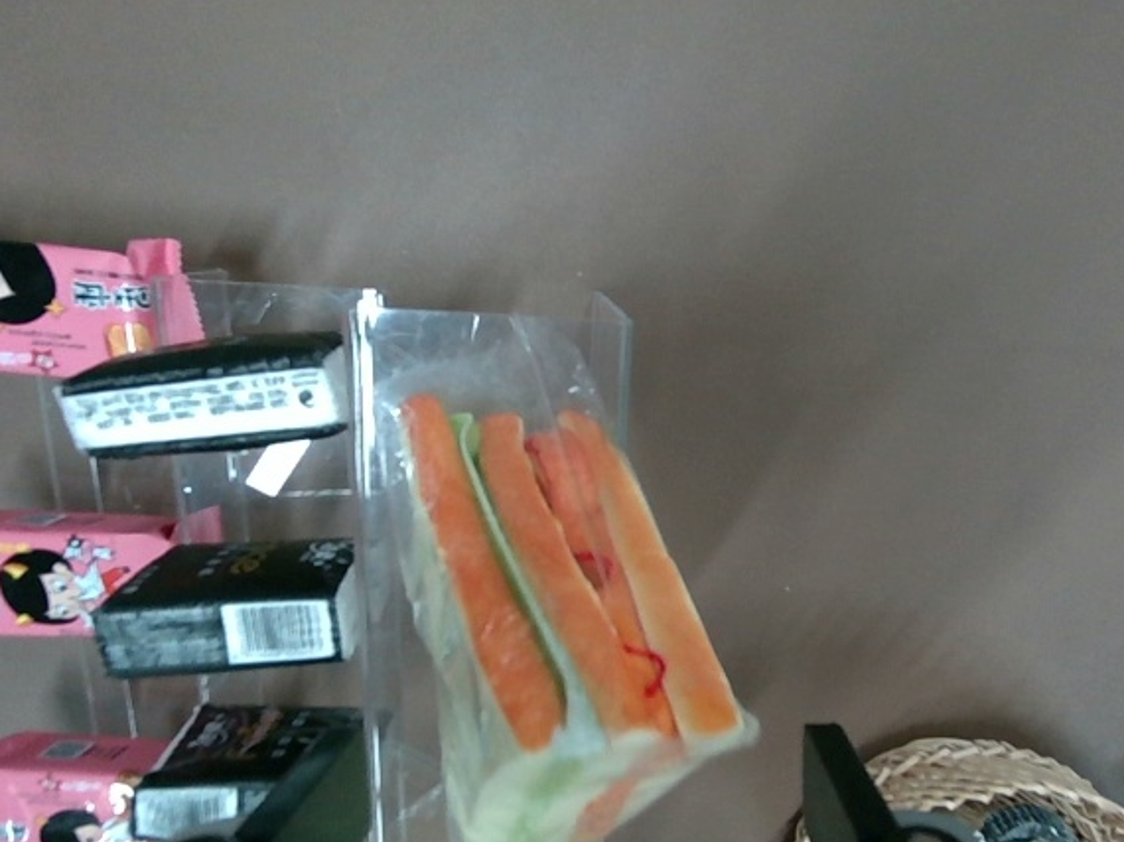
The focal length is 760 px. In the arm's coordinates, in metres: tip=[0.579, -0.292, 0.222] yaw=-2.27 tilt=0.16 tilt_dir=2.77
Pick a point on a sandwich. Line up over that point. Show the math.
Sandwich: pixel (564, 630)
Going straight down, the gripper lands at: (592, 733)
Gap right in the picture ≈ -0.005 m
Gap up in the picture ≈ 0.018 m
Picture right, in the arm's axes = (cos(yaw), sin(yaw)) = (cos(-2.27), sin(-2.27)) = (-0.644, -0.765)
Picture up, in the arm's axes = (-sin(yaw), cos(yaw)) = (0.765, -0.644)
Move = gap right × picture right + gap up × picture up = -0.005 × (-0.644, -0.765) + 0.018 × (0.765, -0.644) = (0.017, -0.008) m
New position = tip + move = (0.579, -0.292) + (0.017, -0.008) = (0.596, -0.300) m
Distance to move = √(0.017² + (-0.008)²) = 0.019 m
Lined up to begin with (within 0.02 m)? 0.019 < 0.02, so yes
